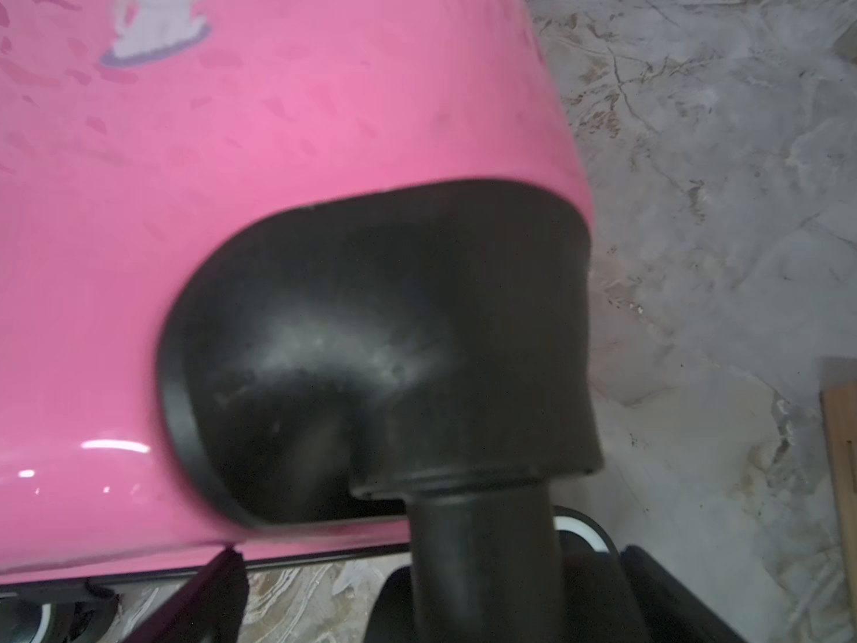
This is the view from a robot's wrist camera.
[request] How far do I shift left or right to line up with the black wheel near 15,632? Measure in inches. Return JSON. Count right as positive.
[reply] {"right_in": -9.8}
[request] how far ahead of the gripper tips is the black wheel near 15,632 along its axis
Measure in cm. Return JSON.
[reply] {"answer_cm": 7.2}
